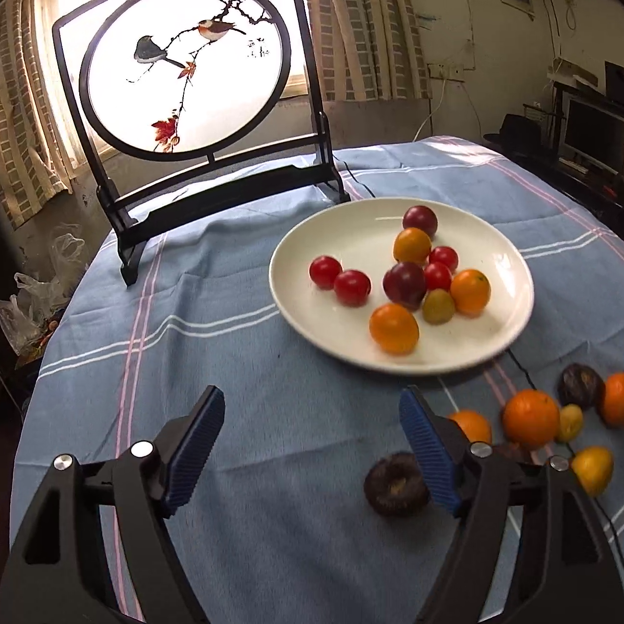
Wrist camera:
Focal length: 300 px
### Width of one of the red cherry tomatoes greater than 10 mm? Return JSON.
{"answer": true}

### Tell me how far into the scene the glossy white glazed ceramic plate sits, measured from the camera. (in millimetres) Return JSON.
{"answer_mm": 239}

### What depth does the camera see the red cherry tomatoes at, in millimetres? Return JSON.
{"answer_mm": 248}

